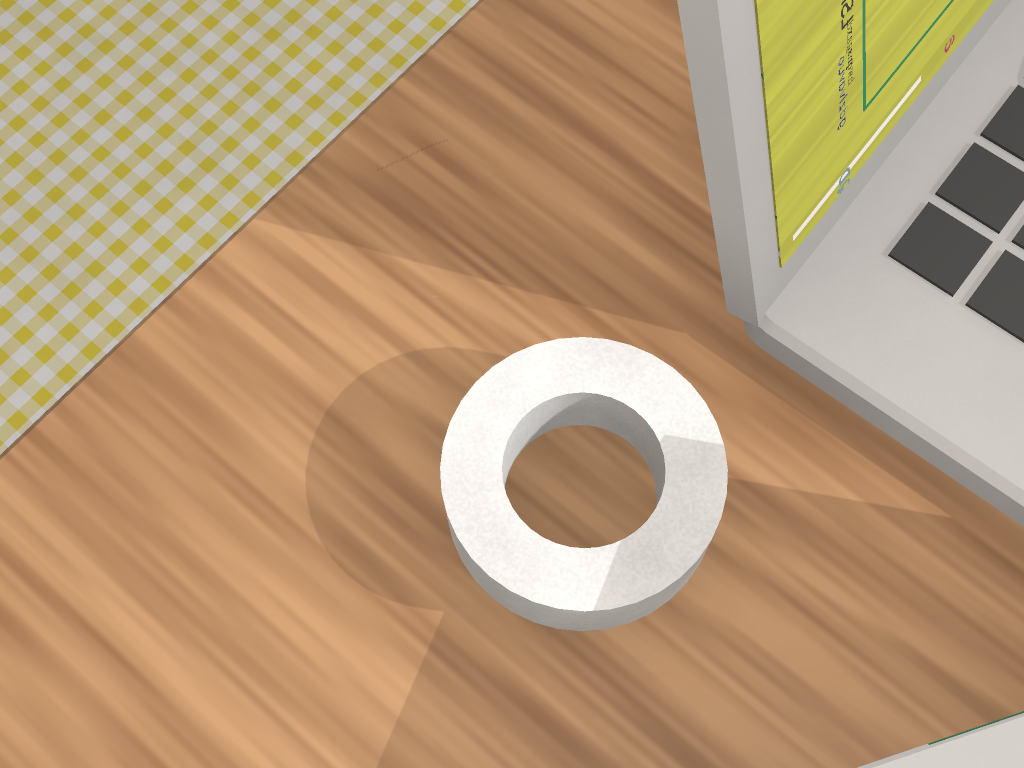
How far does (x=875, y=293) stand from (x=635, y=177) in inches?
2.42

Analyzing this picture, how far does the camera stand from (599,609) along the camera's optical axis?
9.69 inches

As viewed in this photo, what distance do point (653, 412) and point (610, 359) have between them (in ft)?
0.046

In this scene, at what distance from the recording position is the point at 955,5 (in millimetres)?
277

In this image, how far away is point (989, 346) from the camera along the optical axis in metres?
0.272

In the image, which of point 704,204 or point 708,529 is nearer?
point 708,529

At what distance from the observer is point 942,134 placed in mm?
292

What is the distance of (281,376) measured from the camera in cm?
28.5

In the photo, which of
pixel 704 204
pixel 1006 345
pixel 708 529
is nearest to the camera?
pixel 708 529

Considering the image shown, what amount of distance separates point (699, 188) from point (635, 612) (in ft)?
0.335

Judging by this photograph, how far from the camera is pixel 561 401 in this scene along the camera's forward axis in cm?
26.5

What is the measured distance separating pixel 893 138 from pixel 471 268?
3.82 inches

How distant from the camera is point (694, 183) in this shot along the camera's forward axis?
0.302 m

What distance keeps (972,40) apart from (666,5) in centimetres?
7.2

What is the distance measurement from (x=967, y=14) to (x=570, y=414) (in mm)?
123

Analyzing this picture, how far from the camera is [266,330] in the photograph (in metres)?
0.289

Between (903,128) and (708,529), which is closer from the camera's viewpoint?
(708,529)

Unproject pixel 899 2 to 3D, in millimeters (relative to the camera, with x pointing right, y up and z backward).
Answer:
(75, 74, -254)

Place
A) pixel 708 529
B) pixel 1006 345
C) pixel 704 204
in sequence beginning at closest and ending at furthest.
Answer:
pixel 708 529, pixel 1006 345, pixel 704 204

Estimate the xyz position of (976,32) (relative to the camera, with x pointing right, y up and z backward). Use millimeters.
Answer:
(105, 80, -297)

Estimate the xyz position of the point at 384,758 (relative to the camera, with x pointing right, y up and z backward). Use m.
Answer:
(-0.025, -0.073, -0.255)

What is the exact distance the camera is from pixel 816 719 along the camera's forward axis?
257 mm
